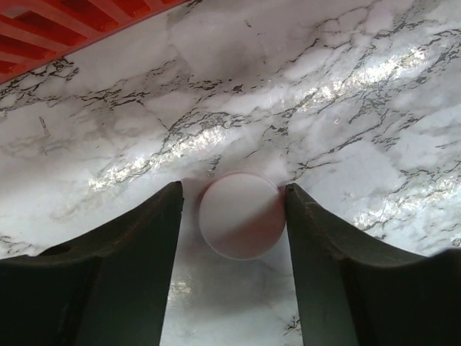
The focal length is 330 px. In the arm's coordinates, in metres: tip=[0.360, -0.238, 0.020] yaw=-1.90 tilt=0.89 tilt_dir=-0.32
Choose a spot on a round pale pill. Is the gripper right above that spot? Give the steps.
Round pale pill: at (241, 215)
Where the gripper would land: (232, 192)
Error right in the image ≈ 0.005 m
Error up in the image ≈ -0.010 m
Image right, in the arm's axes = (cos(yaw), sin(yaw)) = (cos(-1.90), sin(-1.90)) = (-0.323, -0.946)
Image up, in the arm's axes = (-sin(yaw), cos(yaw)) = (0.946, -0.323)
Move = error right * image right + error up * image up = 0.005 * (-0.323, -0.946) + (-0.010) * (0.946, -0.323) = (-0.011, -0.001) m
New position = tip + move = (0.360, -0.238) + (-0.011, -0.001) = (0.349, -0.239) m
Distance to move = sqrt((-0.011)^2 + (-0.001)^2) = 0.011 m
Lined up (within 0.02 m)? 0.011 < 0.02, so yes
